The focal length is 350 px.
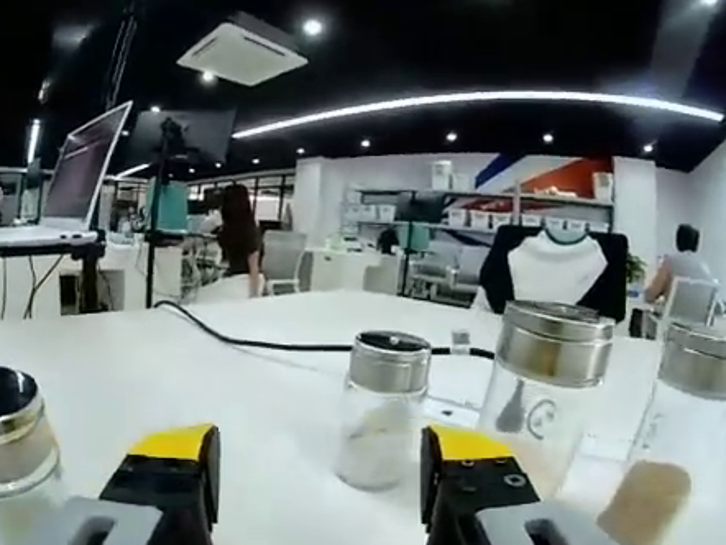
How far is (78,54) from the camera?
212.6 centimetres

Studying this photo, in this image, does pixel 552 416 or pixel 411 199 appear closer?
pixel 552 416

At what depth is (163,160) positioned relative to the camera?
1.549 m

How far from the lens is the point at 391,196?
17.602 ft

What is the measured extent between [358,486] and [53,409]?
0.749ft

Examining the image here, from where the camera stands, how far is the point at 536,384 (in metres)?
0.118

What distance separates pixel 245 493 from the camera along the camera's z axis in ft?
0.506

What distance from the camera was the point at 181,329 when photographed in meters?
0.425

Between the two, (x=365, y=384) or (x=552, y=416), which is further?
(x=365, y=384)

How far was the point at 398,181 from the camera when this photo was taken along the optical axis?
536.1cm

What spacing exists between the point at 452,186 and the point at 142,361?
17.107 ft

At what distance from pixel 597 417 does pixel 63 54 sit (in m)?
4.426

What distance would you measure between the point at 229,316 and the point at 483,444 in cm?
51.4

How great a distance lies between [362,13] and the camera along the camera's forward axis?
2.408 meters

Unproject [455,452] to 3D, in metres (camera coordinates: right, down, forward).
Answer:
(0.028, 0.050, 0.087)

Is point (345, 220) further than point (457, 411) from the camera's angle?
Yes

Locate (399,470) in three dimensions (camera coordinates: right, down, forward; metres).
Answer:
(0.025, 0.116, 0.180)
